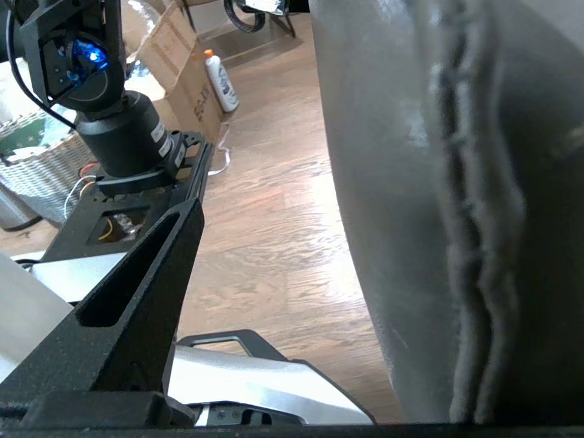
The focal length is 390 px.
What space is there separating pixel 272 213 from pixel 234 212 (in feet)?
0.435

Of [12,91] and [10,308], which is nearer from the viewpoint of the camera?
[10,308]

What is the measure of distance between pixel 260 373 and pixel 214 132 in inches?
47.45

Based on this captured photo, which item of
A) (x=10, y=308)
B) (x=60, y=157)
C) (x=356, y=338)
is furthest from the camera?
(x=60, y=157)

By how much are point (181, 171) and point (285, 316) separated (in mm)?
555

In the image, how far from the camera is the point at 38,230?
1.528 m

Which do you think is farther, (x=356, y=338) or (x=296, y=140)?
(x=296, y=140)

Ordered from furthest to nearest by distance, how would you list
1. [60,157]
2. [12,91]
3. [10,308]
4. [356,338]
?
[12,91] → [60,157] → [356,338] → [10,308]

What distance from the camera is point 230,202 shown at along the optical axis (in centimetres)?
133.3

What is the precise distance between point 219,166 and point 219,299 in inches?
24.06

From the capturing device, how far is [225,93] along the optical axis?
1717 mm

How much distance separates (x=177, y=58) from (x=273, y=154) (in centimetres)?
46.6

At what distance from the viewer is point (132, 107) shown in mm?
451

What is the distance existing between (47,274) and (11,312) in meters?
0.172

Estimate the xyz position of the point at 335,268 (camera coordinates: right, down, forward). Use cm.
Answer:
(11.3, 12.8, 101.4)

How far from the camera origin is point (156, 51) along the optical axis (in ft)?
4.225

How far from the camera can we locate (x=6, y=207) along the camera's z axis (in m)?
1.497

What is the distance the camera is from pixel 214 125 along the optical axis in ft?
5.407

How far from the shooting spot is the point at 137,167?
1.550ft

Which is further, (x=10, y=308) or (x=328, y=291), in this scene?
(x=328, y=291)

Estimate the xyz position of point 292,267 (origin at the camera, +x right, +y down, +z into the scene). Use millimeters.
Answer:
(4, 129, 1059)

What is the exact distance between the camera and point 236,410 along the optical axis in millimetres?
608

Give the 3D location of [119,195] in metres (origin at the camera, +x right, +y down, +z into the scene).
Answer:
(-0.204, -0.028, 0.482)
